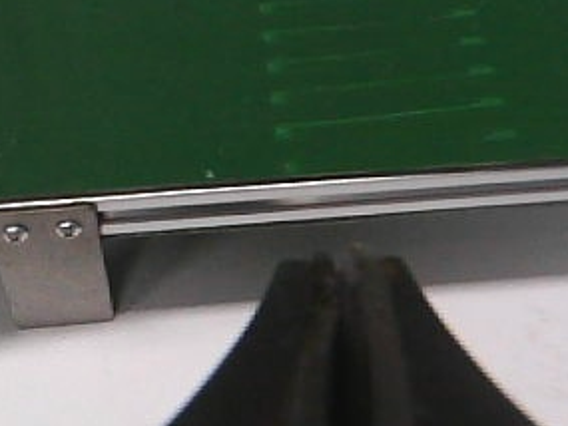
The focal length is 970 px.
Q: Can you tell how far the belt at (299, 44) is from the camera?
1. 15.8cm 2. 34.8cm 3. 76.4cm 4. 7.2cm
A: 2
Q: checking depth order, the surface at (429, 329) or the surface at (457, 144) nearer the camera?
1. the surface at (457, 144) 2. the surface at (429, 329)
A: 2
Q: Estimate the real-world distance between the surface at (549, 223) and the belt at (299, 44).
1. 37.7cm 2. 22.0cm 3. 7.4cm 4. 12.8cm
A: 4
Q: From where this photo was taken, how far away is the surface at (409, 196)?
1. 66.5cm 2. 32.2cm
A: 2
